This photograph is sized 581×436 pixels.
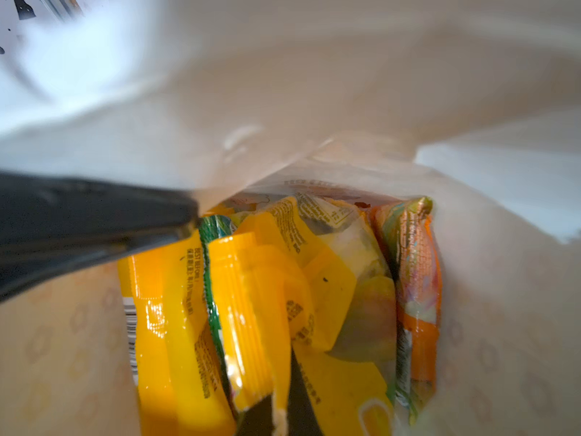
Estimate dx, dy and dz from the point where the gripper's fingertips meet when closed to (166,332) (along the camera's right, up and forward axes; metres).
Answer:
(-0.058, -0.005, 0.028)

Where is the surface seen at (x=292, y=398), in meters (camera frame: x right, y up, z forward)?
(0.000, -0.046, 0.067)

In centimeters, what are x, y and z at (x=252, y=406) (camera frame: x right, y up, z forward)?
(-1.0, -4.7, 6.5)

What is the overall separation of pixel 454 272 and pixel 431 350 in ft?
0.149

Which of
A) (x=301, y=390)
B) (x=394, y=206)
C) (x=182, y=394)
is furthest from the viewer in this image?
(x=394, y=206)

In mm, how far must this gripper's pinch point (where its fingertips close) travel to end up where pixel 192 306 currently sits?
53

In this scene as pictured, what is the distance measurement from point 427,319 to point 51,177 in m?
0.173

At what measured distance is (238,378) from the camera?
70 mm

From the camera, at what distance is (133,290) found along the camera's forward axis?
0.128m

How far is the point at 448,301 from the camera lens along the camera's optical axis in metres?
0.145

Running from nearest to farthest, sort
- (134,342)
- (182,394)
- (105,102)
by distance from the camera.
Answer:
(105,102) → (182,394) → (134,342)

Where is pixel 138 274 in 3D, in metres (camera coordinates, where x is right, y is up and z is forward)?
(-0.082, -0.028, 0.126)

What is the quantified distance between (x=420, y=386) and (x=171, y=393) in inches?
5.52

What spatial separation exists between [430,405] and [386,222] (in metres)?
0.106

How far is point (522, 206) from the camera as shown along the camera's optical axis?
0.065 metres

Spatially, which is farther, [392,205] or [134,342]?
[392,205]

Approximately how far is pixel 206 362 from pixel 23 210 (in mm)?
101

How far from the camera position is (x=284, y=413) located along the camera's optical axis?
63mm

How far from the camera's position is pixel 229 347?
0.237 ft

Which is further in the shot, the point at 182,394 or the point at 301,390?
the point at 182,394

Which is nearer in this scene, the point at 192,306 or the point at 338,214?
the point at 192,306

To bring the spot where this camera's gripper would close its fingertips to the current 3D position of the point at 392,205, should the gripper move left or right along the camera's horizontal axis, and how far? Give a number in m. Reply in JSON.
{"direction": "right", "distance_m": 0.075}

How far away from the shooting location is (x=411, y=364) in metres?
0.148

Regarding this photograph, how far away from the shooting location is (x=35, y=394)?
0.094 m

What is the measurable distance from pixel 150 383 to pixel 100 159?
12.5 centimetres

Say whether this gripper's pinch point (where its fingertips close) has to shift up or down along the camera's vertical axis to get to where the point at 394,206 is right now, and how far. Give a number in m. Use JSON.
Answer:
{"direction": "up", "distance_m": 0.057}

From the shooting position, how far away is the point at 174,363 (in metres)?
0.119
